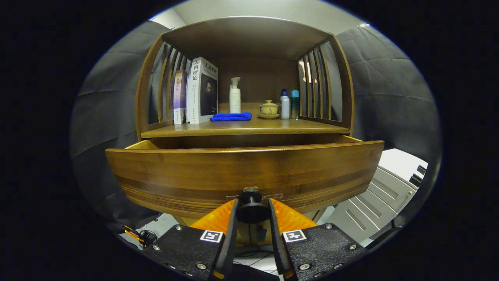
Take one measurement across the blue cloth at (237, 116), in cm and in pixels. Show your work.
Physical size ~ 13.8 cm
Edges: (212, 117), (251, 116)
Apparent size = sqrt((251 - 212)**2 + (117 - 116)**2) = 39 px
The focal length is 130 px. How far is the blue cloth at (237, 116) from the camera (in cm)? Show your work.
Distance from the camera = focal length * physical size / apparent size = 130 * 13.8 / 39 = 46.0 cm
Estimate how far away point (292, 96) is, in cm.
47.4
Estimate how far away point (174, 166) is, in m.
0.137
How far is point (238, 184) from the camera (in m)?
0.147
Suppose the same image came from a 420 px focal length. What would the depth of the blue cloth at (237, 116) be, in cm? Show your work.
Distance from the camera = focal length * physical size / apparent size = 420 * 13.8 / 39 = 148.6 cm
